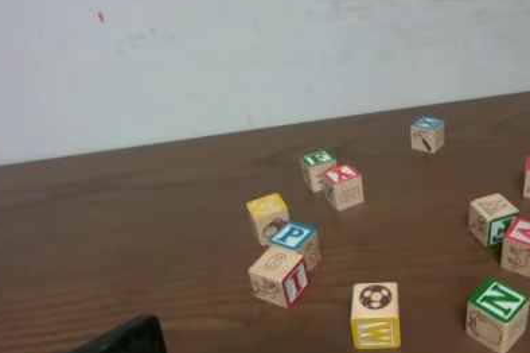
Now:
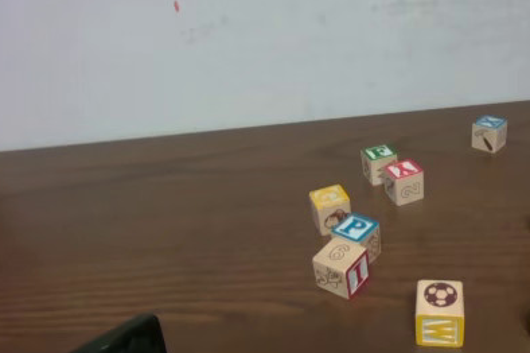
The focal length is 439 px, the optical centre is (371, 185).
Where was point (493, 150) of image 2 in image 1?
[431, 150]
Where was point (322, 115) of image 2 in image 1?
[263, 123]
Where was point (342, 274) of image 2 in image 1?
[278, 283]
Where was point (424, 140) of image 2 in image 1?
[365, 144]
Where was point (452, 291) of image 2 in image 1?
[387, 293]
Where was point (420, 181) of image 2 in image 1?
[359, 185]
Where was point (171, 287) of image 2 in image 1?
[102, 310]
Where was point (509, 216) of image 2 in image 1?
[446, 214]
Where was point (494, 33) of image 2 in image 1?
[429, 35]
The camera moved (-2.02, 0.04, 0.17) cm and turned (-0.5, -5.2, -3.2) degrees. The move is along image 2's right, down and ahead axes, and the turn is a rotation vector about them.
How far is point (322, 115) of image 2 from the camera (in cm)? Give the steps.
Same point in image 1: (263, 123)
Lens distortion: small
Corrected for the turn = (263, 123) rotated by (0.5, 5.2, 3.2) degrees = (308, 115)
Parallax in x = 308 − 322 = -14 px
Pixels from centre = 308 − 371 = -63 px
Depth = (focal length × move right − pixels from centre × move ahead) / parallax = (439 × (-2.02) − (-63) × 0.17) / (-14) = (-886.78 − (-10.71)) / (-14) = -876.07 / (-14) = 62.6 cm
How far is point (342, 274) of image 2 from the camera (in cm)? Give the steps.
Same point in image 1: (278, 283)
Lens distortion: small
Corrected for the turn = (278, 283) rotated by (0.5, 5.2, 3.2) degrees = (314, 273)
Parallax in x = 314 − 342 = -28 px
Pixels from centre = 314 − 371 = -57 px
Depth = (focal length × move right − pixels from centre × move ahead) / parallax = (439 × (-2.02) − (-57) × 0.17) / (-28) = (-886.78 − (-9.69)) / (-28) = -877.09 / (-28) = 31.3 cm
